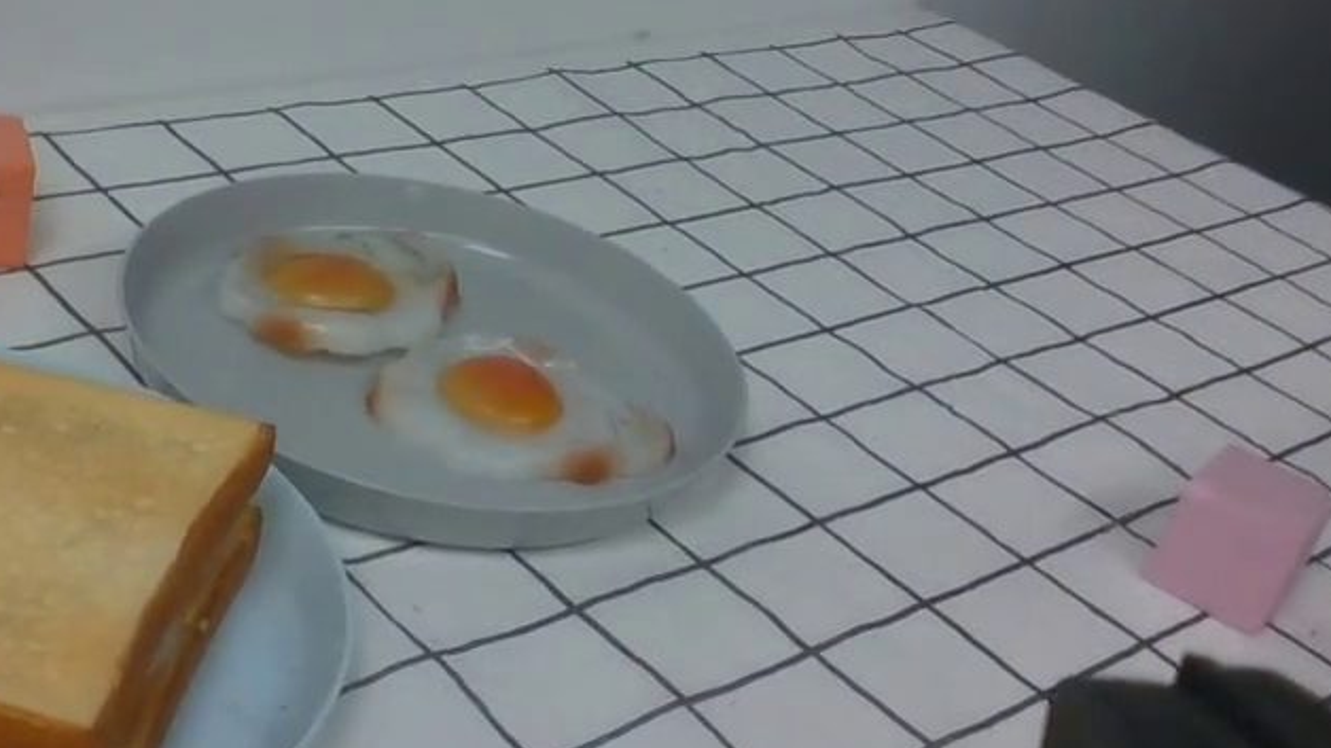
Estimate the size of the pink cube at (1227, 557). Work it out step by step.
Real size ≈ 4.8 cm
Opposite edges: (1200, 609), (1279, 462)
Apparent size = √((1279 − 1200)² + (609 − 462)²) = 167 px
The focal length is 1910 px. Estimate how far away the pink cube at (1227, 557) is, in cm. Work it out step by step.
Distance from the camera = focal length × real size ÷ apparent size = 1910 × 4.8 ÷ 167 = 54.9 cm
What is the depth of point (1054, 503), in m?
0.58
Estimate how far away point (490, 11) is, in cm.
78.4
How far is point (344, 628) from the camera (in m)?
0.43
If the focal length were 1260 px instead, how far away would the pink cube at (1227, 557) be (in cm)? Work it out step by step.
Distance from the camera = focal length × real size ÷ apparent size = 1260 × 4.8 ÷ 167 = 36.2 cm
